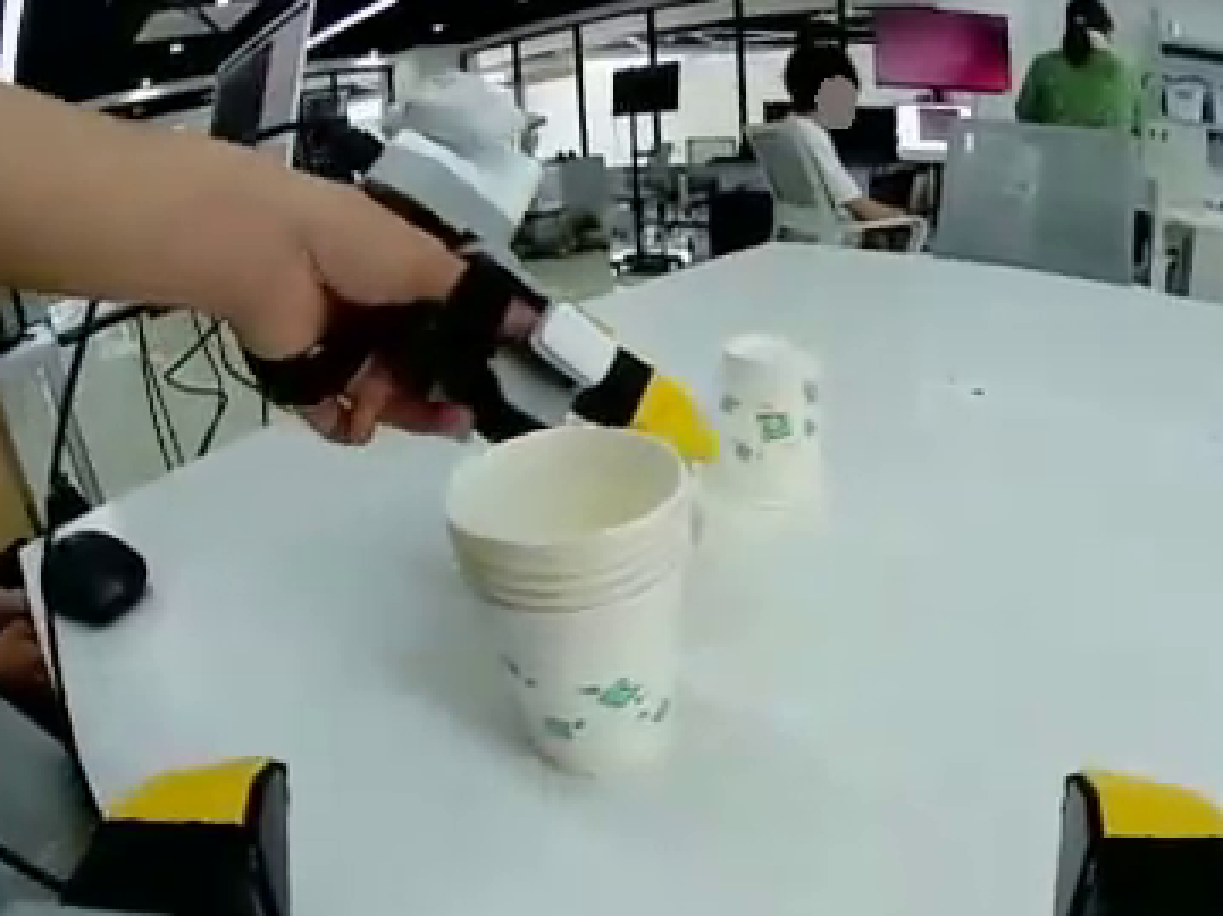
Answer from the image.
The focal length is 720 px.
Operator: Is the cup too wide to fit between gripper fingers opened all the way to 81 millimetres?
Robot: no
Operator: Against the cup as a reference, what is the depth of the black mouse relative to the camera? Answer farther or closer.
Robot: farther
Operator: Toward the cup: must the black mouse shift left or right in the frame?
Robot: right
